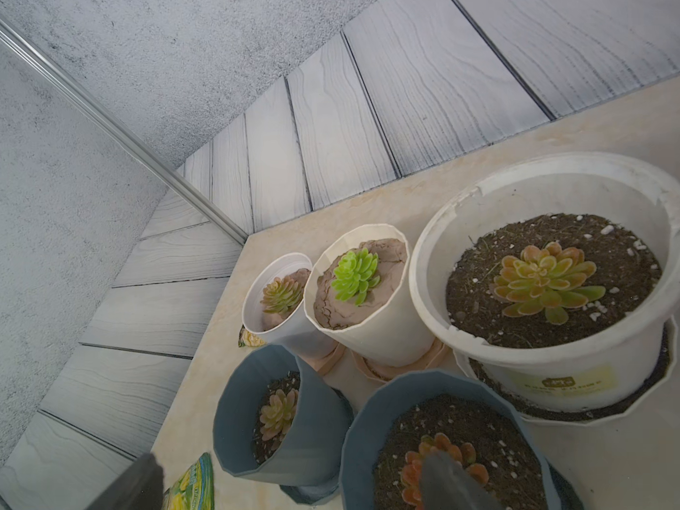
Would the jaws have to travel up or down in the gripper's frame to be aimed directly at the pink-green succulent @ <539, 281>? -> down
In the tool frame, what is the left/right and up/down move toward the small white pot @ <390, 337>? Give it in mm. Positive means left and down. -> [-94, 113]
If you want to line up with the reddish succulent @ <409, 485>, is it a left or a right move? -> right
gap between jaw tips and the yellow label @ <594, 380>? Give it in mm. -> 240
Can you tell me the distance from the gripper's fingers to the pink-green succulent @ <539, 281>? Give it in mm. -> 230
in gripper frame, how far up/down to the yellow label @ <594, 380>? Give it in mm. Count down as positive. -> 72
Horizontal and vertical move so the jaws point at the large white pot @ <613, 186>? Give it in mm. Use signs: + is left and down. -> [-222, -37]
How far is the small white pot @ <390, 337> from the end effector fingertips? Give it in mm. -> 253
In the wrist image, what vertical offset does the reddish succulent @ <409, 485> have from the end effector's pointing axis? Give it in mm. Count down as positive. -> 148
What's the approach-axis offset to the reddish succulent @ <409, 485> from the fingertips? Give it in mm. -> 87
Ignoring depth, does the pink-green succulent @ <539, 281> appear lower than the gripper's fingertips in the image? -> no
